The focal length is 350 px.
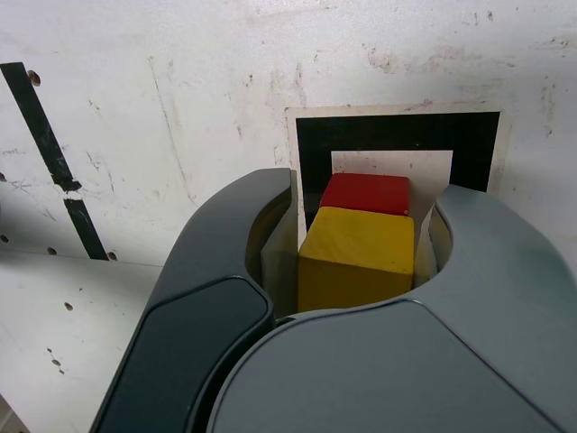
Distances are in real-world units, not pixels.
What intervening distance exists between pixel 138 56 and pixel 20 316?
33.1 cm

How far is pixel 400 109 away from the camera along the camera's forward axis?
0.170 metres

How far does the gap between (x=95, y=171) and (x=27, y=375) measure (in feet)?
1.175

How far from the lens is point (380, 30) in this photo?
156 millimetres

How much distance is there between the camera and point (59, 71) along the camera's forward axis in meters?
0.211

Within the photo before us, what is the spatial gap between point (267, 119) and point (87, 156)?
13.4 centimetres

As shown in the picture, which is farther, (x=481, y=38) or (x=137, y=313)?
(x=137, y=313)

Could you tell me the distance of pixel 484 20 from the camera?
0.472 ft

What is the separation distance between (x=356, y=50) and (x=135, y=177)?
0.160m

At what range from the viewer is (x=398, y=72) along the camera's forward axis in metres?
0.162

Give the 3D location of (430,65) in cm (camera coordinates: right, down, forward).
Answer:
(6.5, -6.8, 15.7)

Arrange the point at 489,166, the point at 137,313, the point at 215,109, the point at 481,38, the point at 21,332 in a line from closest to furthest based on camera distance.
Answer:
the point at 481,38 → the point at 489,166 → the point at 215,109 → the point at 137,313 → the point at 21,332

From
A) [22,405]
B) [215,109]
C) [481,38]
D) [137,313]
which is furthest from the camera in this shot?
[22,405]

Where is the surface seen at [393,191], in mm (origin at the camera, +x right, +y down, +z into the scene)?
(52, -12, 169)

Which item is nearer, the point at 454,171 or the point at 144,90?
the point at 454,171

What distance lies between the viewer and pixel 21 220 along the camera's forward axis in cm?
29.1

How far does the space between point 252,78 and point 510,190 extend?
0.142 metres

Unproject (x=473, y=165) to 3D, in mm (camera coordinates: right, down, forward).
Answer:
(93, -26, 173)

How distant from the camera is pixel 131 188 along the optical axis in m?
0.242

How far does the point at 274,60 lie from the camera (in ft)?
0.573

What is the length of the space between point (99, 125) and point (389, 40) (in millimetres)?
179

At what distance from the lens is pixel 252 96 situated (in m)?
0.187
